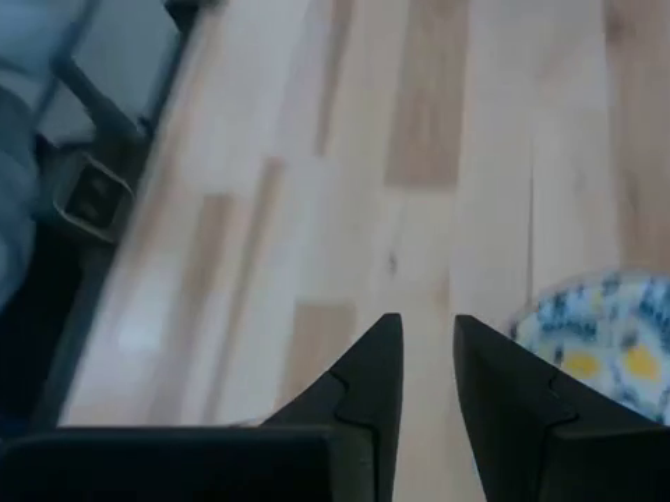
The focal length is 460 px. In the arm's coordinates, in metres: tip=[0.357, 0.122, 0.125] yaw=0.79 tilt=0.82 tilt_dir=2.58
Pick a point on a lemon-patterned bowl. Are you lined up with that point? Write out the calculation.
Lemon-patterned bowl: at (659, 342)
Spot straight below the gripper: (466, 403)
Error right in the image: about 0.086 m
Error up in the image: about 0.020 m
Image right, in the arm's axes = (cos(yaw), sin(yaw)) = (cos(0.79), sin(0.79)) = (0.704, 0.710)
Image up, in the arm's axes = (-sin(yaw), cos(yaw)) = (-0.710, 0.704)
Move = error right * image right + error up * image up = 0.086 * (0.704, 0.710) + 0.020 * (-0.710, 0.704) = (0.046, 0.075) m
Target = tip + move = (0.357, 0.122) + (0.046, 0.075) = (0.403, 0.197) m
Distance to move = sqrt(0.046^2 + 0.075^2) = 0.088 m
Lined up (within 0.02 m)? 0.088 >= 0.02, so no
